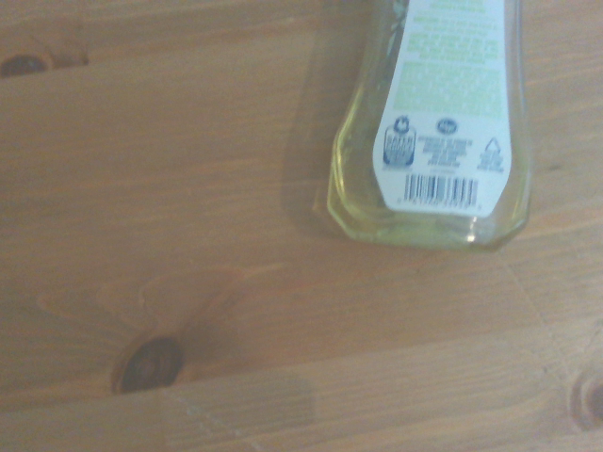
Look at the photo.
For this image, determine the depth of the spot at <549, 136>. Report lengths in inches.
about 9.4in

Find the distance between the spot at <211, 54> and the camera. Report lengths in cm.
about 23.9cm

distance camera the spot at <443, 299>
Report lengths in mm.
about 232mm

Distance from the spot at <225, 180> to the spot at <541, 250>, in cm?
about 13.2cm

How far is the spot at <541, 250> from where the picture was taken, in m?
about 0.235m

